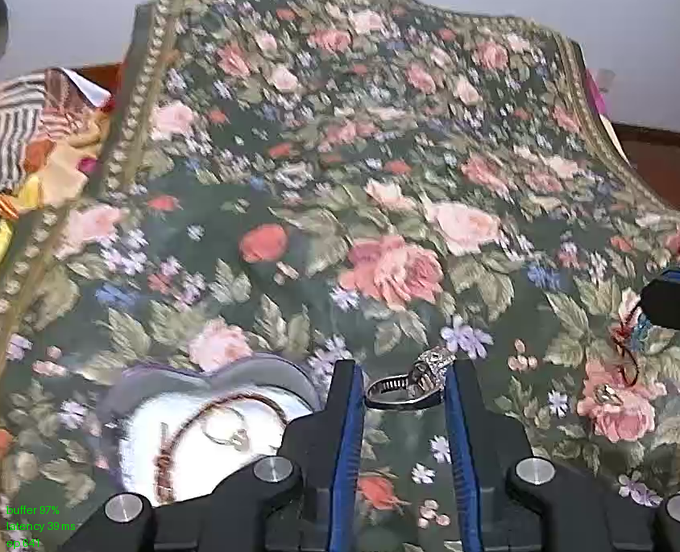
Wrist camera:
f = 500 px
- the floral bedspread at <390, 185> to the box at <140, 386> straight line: 217 millimetres
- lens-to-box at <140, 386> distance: 211 millimetres
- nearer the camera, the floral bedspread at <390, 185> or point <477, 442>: point <477, 442>
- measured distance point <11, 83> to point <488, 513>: 1112 millimetres
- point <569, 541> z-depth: 59 millimetres
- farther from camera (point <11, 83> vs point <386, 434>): point <11, 83>
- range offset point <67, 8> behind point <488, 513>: 1149 millimetres
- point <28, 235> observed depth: 325 millimetres
